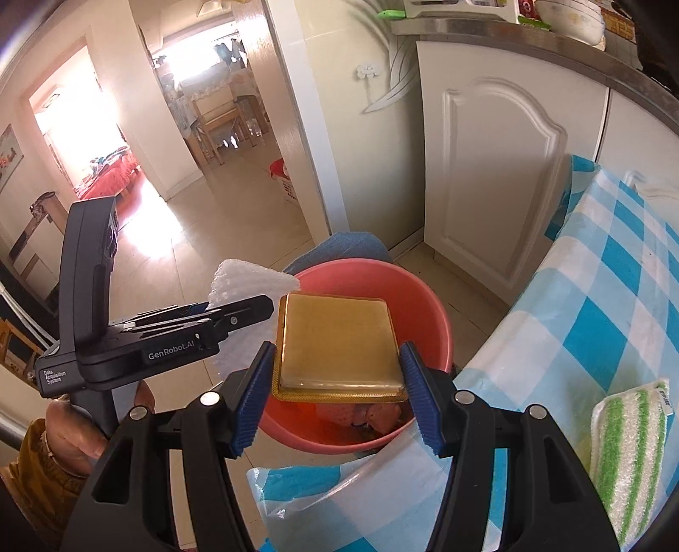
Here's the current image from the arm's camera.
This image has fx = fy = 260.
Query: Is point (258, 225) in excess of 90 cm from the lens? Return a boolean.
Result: true
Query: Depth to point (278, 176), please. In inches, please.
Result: 49.5 in
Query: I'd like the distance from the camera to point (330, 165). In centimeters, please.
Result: 53.8 cm
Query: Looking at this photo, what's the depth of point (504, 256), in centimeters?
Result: 57.0 cm
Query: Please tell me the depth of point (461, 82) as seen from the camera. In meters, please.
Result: 0.367 m
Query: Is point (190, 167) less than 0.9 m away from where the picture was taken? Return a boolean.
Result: false
